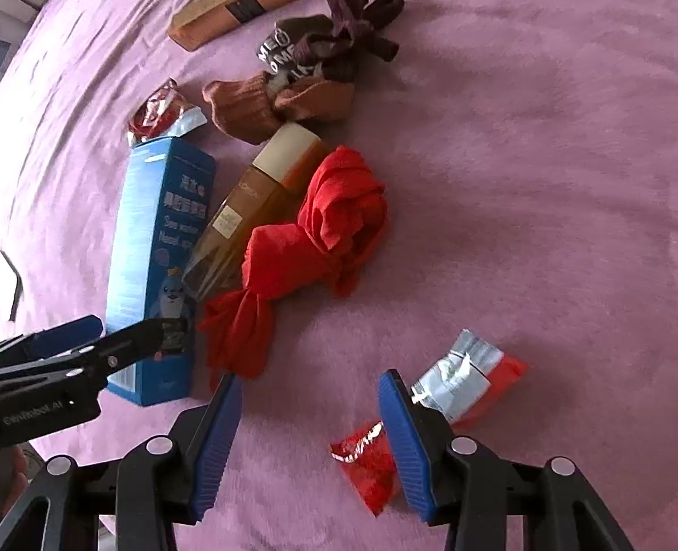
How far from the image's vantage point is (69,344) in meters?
0.18

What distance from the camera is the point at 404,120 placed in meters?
0.19

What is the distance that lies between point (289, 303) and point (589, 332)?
0.17 meters

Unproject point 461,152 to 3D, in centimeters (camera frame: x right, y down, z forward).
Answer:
(6.9, -6.8, 17.8)

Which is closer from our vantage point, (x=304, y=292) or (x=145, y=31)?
(x=304, y=292)

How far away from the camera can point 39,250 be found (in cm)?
32.2

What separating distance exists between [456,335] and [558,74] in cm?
17.7

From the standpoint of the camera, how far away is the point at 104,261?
266mm

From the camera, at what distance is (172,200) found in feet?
0.65

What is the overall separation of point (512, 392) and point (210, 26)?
0.36 m

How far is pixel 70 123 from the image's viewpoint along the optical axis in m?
0.33

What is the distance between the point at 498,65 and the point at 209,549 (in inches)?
15.65

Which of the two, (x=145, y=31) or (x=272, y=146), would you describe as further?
(x=145, y=31)

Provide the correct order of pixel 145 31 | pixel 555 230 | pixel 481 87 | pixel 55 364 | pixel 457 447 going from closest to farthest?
pixel 457 447 → pixel 55 364 → pixel 555 230 → pixel 481 87 → pixel 145 31

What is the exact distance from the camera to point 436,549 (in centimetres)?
15.0

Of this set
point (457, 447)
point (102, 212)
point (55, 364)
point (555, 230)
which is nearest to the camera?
point (457, 447)

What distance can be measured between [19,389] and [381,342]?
0.17 m

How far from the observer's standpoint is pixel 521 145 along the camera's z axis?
0.551 feet

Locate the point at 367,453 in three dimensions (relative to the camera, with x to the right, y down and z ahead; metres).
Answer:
(0.015, 0.087, 0.156)

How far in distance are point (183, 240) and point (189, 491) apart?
174mm

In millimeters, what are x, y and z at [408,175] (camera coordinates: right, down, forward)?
(39, -55, 187)

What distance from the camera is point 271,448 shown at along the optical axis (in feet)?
0.63

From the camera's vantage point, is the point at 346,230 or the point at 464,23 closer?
the point at 346,230
